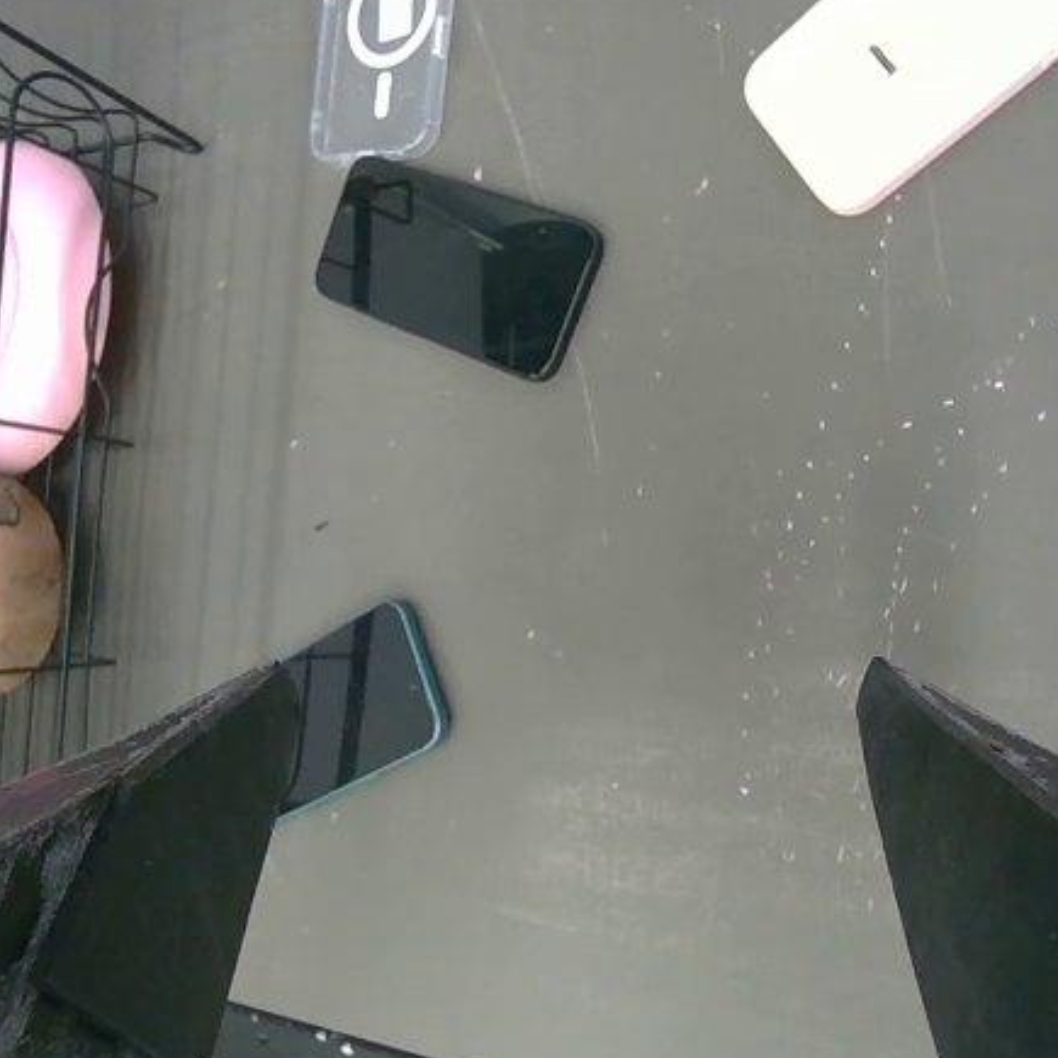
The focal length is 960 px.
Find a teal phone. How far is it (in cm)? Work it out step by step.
Location: (370, 699)
Edges: (318, 642), (376, 776)
Apparent span = √((376 - 318)² + (776 - 642)²) = 146 px
Actual span ≈ 7.1 cm
Distance from the camera = focal length · actual span / apparent span = 960 · 7.1 / 146 = 46.7 cm
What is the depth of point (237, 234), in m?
0.509
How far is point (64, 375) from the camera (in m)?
0.522
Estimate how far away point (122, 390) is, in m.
0.547
